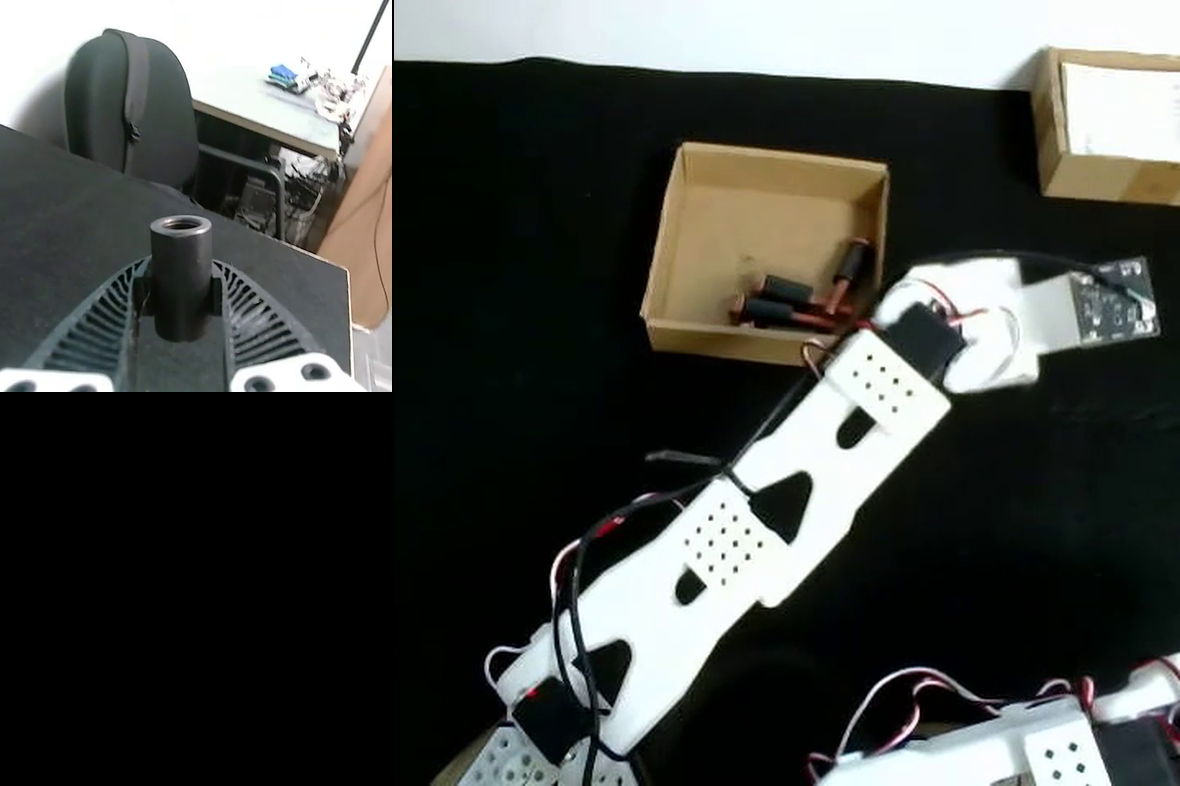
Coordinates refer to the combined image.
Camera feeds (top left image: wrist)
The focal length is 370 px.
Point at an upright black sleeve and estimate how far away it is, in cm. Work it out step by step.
Pixel: (180, 270)
Edges: (152, 278), (211, 278)
Size in pixels = 211 - 152 = 59 px
Real size ≈ 1.8 cm
Distance = focal length × real size / size in pixels = 370 × 1.8 / 59 = 11.3 cm
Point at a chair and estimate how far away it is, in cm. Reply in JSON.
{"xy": [130, 106], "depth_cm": 58.6}
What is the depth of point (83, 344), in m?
0.086
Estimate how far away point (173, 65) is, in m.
0.709
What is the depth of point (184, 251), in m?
0.109
